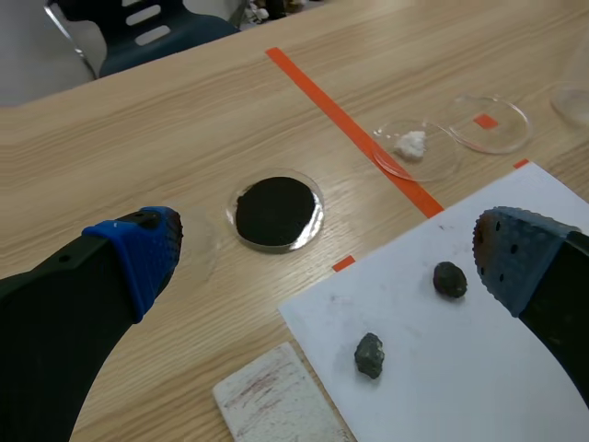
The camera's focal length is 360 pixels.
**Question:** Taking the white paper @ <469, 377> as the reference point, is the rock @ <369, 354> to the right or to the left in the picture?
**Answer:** Left.

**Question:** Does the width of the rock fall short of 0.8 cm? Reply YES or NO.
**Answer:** NO.

